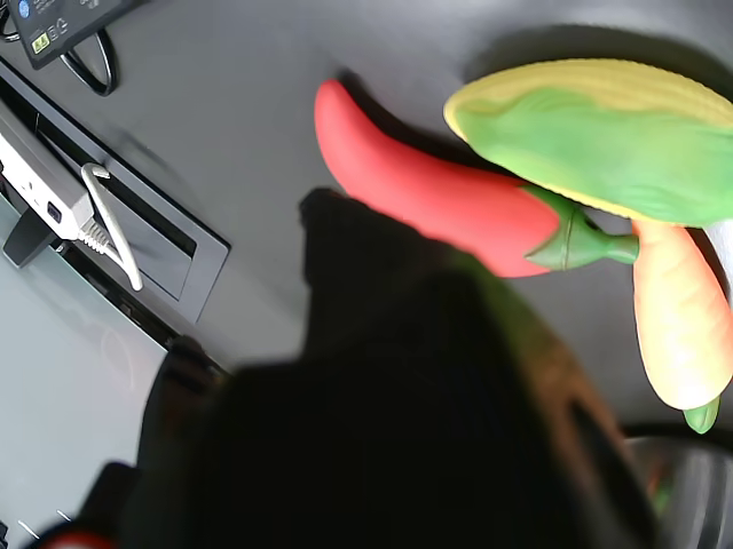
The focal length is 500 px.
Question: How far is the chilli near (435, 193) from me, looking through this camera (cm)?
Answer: 18.6

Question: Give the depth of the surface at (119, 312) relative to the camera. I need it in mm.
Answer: 503

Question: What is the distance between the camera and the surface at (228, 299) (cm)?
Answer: 38.8

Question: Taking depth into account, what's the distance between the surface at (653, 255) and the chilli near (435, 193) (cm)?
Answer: 9.1

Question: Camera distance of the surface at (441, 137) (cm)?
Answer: 19.8

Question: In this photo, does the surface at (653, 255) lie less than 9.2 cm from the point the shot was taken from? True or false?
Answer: False.

